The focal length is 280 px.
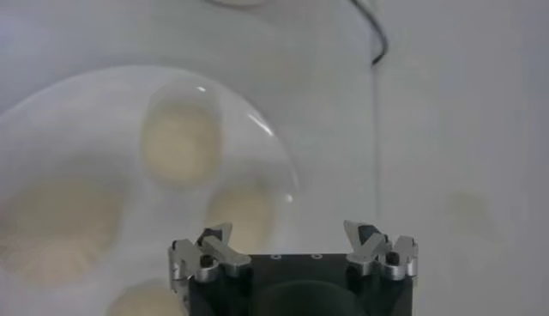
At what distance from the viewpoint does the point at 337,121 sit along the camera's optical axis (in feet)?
1.414

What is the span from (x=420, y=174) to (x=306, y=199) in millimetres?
259

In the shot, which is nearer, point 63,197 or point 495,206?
point 63,197

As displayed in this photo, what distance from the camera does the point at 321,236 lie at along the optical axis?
393 mm

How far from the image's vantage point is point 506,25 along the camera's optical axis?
25.88 inches

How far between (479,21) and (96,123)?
0.800 meters

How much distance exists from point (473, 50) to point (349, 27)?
375mm

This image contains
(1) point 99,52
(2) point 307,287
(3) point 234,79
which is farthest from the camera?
(3) point 234,79

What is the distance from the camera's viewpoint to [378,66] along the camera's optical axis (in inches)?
19.53

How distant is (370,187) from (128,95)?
1.197 ft

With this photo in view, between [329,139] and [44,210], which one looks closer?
[44,210]

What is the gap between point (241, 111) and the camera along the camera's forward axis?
331 mm

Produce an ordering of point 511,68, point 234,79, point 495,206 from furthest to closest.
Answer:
point 511,68
point 495,206
point 234,79

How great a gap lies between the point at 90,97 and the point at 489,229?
0.672m

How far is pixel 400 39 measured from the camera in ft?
1.764

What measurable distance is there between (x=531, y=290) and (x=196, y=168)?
65.2cm

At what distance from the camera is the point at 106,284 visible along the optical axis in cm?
25.3

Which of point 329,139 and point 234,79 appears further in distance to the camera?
point 329,139

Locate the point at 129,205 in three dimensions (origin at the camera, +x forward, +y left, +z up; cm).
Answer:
(26.7, 14.0, -4.0)

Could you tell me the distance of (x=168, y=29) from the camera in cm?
30.4

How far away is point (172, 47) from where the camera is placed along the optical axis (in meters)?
0.305

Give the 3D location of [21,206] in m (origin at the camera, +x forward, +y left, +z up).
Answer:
(0.224, 0.205, -0.035)

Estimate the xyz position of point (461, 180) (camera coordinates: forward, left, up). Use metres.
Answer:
(0.568, -0.373, -0.035)
